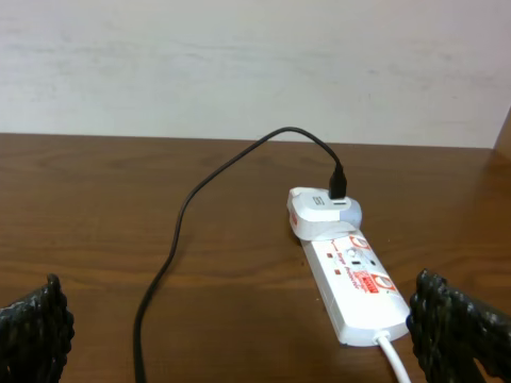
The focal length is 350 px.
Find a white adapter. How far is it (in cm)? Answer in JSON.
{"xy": [320, 209], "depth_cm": 33.7}
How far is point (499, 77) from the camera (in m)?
0.592
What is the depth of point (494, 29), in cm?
55.2
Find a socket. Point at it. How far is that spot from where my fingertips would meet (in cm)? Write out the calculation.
Where the fingertips would meet: pixel (233, 316), depth ~ 9.5 cm
Socket: pixel (351, 275), depth ~ 30.5 cm
Ahead = object depth - fingertip depth = 30.5 - 9.5 = 21.0 cm
Right of the fingertips ~ 10.4 cm
Down from the fingertips ~ 4.1 cm
Distance = sqrt(ahead**2 + right**2 + down**2) = sqrt(21.0**2 + 10.4**2 + 4.1**2) = 23.8 cm
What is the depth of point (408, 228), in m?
0.413
